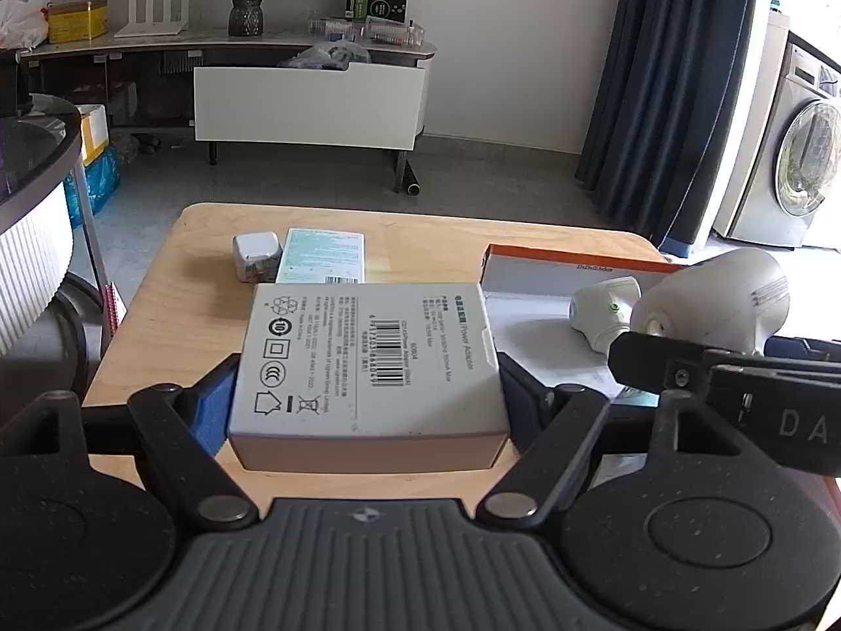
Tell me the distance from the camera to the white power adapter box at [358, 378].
12.3 cm
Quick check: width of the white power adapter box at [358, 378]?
6.8 cm
